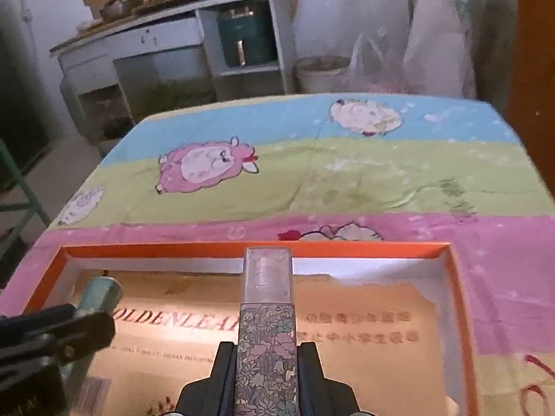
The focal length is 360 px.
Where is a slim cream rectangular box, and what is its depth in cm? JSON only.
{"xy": [265, 379], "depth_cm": 10.6}
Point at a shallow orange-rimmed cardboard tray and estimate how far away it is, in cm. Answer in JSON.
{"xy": [381, 308], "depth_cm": 21.2}
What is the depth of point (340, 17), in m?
1.486
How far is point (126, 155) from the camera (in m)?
0.441
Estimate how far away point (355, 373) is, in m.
0.187
